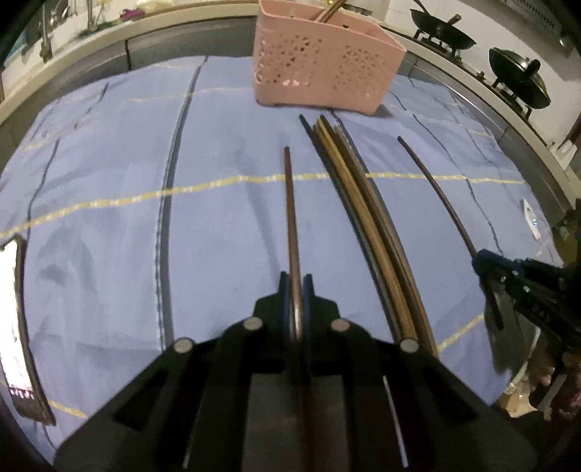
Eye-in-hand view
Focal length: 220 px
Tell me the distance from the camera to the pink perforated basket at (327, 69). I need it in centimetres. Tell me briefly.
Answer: Estimated at 18.6cm.
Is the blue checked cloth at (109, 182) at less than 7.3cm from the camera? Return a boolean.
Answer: False
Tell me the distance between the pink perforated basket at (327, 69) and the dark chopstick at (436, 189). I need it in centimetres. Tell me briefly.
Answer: Roughly 17.1cm in a straight line.
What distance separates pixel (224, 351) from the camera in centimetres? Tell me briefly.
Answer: About 6.4cm.
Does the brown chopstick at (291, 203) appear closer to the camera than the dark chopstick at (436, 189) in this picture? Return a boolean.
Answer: True
